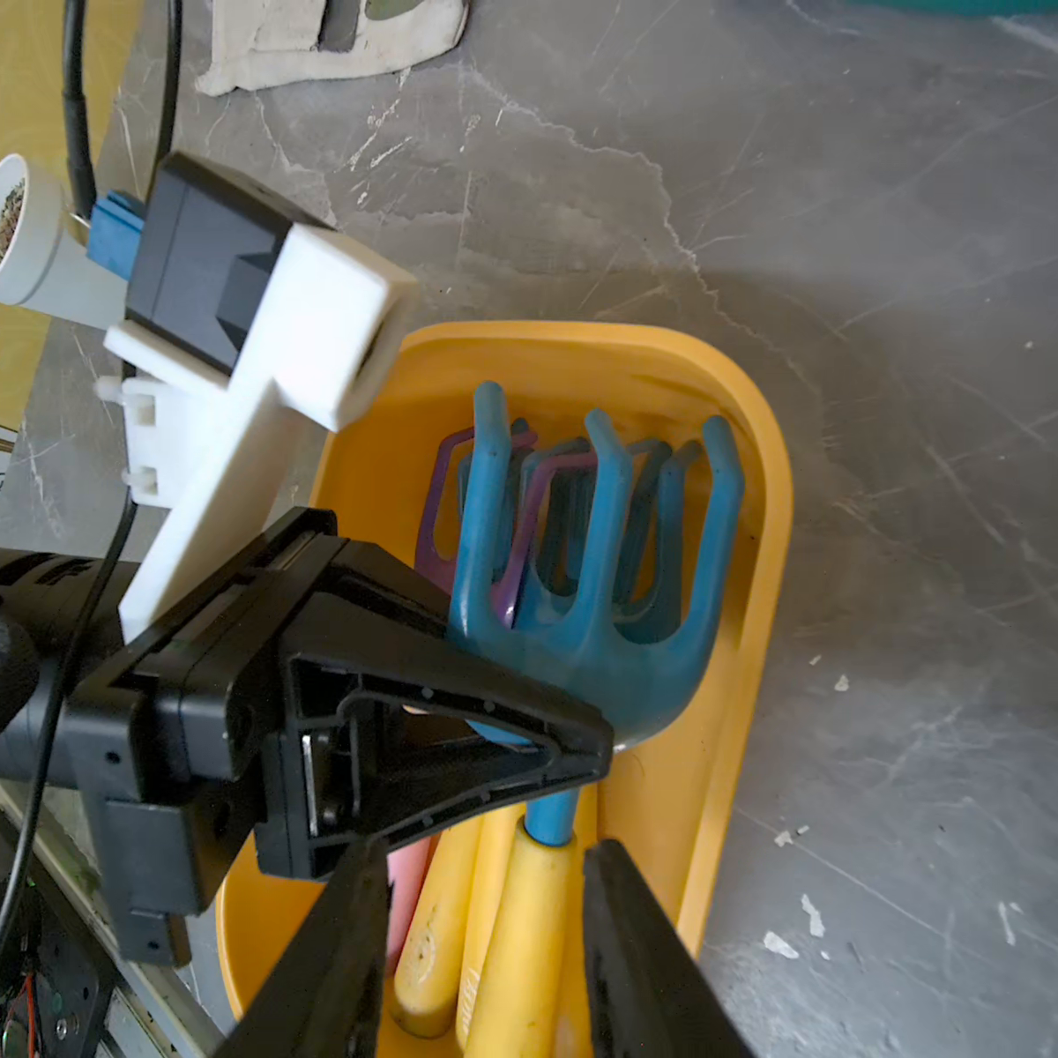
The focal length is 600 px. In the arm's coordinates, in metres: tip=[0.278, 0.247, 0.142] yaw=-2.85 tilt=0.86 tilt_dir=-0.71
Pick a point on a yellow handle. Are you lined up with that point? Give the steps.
Yellow handle: at (429, 967)
Where the gripper would land, going straight down: (677, 770)
Gap right in the image ≈ -0.083 m
Gap up in the image ≈ -0.065 m
Image right, in the arm's axes = (cos(yaw), sin(yaw)) = (cos(-2.85), sin(-2.85)) = (-0.958, -0.287)
Image up, in the arm's axes = (-sin(yaw), cos(yaw)) = (0.287, -0.958)
Move = gap right × image right + gap up × image up = -0.083 × (-0.958, -0.287) + (-0.065) × (0.287, -0.958) = (0.061, 0.086) m
Goal = tip + move = (0.278, 0.247) + (0.061, 0.086) = (0.339, 0.333) m
Distance to move = √(0.061² + 0.086²) = 0.105 m
Lined up (within 0.02 m)? 0.105 ≥ 0.02, so no
